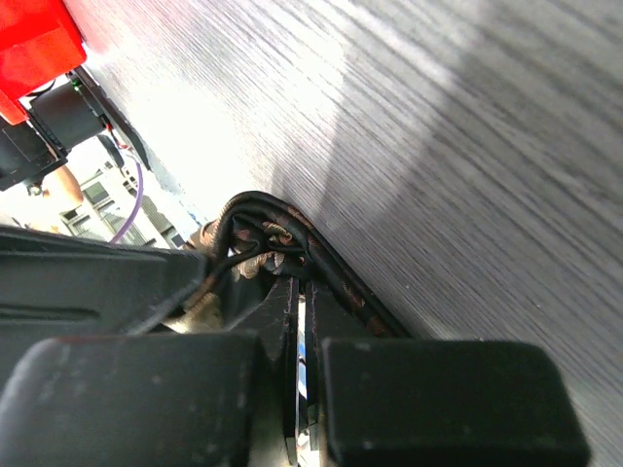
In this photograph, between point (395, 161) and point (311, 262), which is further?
point (311, 262)

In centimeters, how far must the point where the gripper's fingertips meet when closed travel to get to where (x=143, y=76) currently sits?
14.4

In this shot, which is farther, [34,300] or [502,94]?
[34,300]

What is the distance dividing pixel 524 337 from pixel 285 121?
7.4 centimetres

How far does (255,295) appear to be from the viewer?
5.38 inches

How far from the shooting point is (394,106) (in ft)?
0.210

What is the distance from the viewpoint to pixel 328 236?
0.127m

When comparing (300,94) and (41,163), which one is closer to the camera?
(300,94)

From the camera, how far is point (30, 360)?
0.108 ft

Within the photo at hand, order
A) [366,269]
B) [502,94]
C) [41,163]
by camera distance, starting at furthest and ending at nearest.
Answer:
[41,163], [366,269], [502,94]

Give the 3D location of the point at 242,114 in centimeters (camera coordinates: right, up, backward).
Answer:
(-2.2, 3.8, -12.1)

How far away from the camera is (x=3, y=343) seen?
10.7cm

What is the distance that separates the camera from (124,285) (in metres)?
0.120

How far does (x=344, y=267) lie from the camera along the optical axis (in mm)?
128

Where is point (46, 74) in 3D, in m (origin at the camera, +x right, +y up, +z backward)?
(-0.198, 0.118, -0.280)

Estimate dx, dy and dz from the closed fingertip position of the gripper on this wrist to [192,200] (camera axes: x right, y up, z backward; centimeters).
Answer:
(-10.9, 4.8, -20.4)

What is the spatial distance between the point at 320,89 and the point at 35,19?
27.9 cm

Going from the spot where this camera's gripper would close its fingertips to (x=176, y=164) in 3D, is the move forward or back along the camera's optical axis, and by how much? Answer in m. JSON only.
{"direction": "forward", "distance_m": 0.152}

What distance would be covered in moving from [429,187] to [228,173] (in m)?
0.132

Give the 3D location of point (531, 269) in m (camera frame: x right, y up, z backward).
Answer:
(0.036, -0.006, -0.062)

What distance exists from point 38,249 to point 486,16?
0.135 metres

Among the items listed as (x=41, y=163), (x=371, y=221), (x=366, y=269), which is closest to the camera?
(x=371, y=221)

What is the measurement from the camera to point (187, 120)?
0.601 feet

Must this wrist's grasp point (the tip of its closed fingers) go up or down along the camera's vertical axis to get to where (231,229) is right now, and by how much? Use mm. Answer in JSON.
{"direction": "up", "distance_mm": 19}

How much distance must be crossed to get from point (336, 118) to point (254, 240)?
70mm

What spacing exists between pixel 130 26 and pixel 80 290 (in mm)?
117

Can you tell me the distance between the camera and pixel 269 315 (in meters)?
0.095
